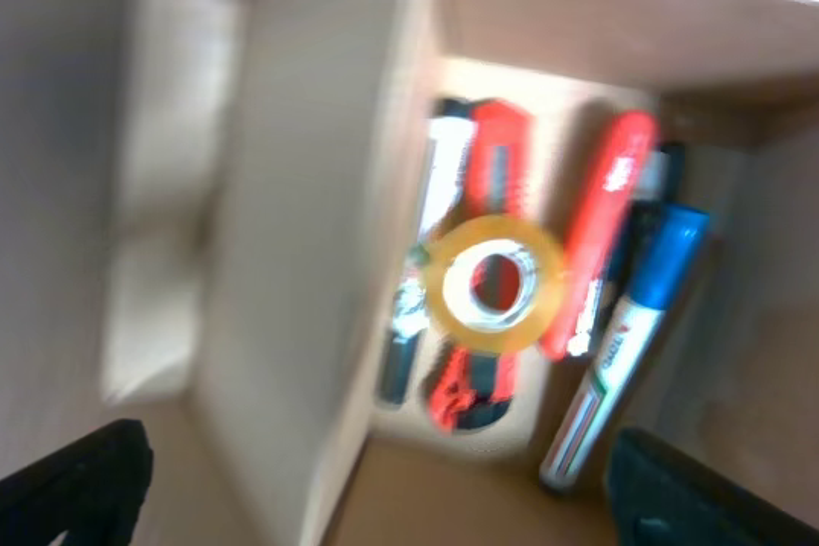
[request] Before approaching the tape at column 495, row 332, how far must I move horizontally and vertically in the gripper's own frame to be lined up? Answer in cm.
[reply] 5.1 cm right, 3.7 cm down.
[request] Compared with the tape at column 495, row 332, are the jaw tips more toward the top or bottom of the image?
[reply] Bottom.
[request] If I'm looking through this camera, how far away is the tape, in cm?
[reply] 20.0 cm.
